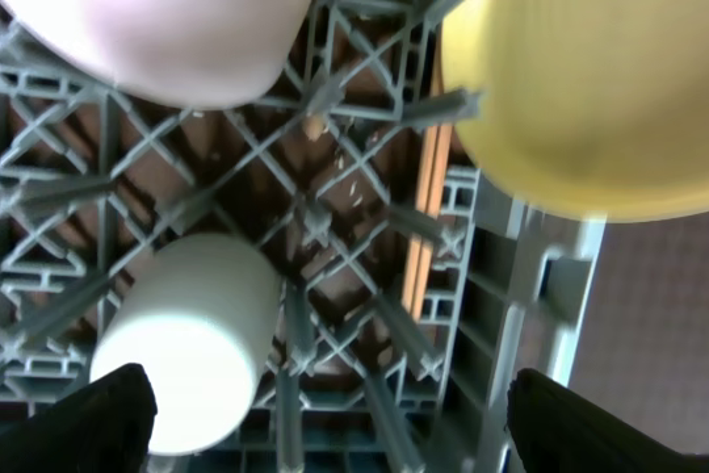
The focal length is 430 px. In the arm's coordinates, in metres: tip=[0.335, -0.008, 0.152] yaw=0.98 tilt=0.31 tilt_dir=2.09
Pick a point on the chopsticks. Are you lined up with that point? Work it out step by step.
Chopsticks: at (437, 176)
Where the gripper would land: (291, 246)
Gap right in the image ≈ 0.078 m
Gap up in the image ≈ 0.042 m
Image right, in the arm's axes = (cos(yaw), sin(yaw)) = (cos(0.98), sin(0.98)) = (0.557, 0.830)
Image up, in the arm's axes = (-sin(yaw), cos(yaw)) = (-0.830, 0.557)
Move = gap right · image right + gap up · image up = 0.078 · (0.557, 0.830) + 0.042 · (-0.830, 0.557) = (0.009, 0.088) m
New position = tip + move = (0.335, -0.008) + (0.009, 0.088) = (0.344, 0.080) m
Length of the move = √(0.009² + 0.088²) = 0.088 m
Lined up (within 0.02 m)? 0.088 ≥ 0.02, so no
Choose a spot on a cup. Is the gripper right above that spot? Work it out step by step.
Cup: at (185, 355)
Where the gripper would land: (291, 246)
Gap right in the image ≈ -0.041 m
Gap up in the image ≈ -0.016 m
Image right, in the arm's axes = (cos(yaw), sin(yaw)) = (cos(0.98), sin(0.98)) = (0.557, 0.830)
Image up, in the arm's axes = (-sin(yaw), cos(yaw)) = (-0.830, 0.557)
Move = gap right · image right + gap up · image up = -0.041 · (0.557, 0.830) + (-0.016) · (-0.830, 0.557) = (-0.010, -0.043) m
New position = tip + move = (0.335, -0.008) + (-0.010, -0.043) = (0.325, -0.051) m
Length of the move = √((-0.010)² + (-0.043)²) = 0.044 m
Lined up (within 0.02 m)? 0.044 ≥ 0.02, so no
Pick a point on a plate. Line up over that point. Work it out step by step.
Plate: at (604, 105)
Where the gripper would land: (291, 246)
Gap right in the image ≈ 0.109 m
Gap up in the image ≈ 0.071 m
Image right, in the arm's axes = (cos(yaw), sin(yaw)) = (cos(0.98), sin(0.98)) = (0.557, 0.830)
Image up, in the arm's axes = (-sin(yaw), cos(yaw)) = (-0.830, 0.557)
Move = gap right · image right + gap up · image up = 0.109 · (0.557, 0.830) + 0.071 · (-0.830, 0.557) = (0.002, 0.130) m
New position = tip + move = (0.335, -0.008) + (0.002, 0.130) = (0.337, 0.122) m
Length of the move = √(0.002² + 0.130²) = 0.130 m
Lined up before the move (within 0.02 m)? 0.130 ≥ 0.02, so no
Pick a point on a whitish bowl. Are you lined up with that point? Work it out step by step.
Whitish bowl: at (159, 46)
Where the gripper would land: (291, 246)
Gap right in the image ≈ -0.046 m
Gap up in the image ≈ 0.085 m
Image right, in the arm's axes = (cos(yaw), sin(yaw)) = (cos(0.98), sin(0.98)) = (0.557, 0.830)
Image up, in the arm's axes = (-sin(yaw), cos(yaw)) = (-0.830, 0.557)
Move = gap right · image right + gap up · image up = -0.046 · (0.557, 0.830) + 0.085 · (-0.830, 0.557) = (-0.096, 0.009) m
New position = tip + move = (0.335, -0.008) + (-0.096, 0.009) = (0.239, 0.001) m
Length of the move = √((-0.096)² + 0.009²) = 0.096 m
Lined up (within 0.02 m)? 0.096 ≥ 0.02, so no
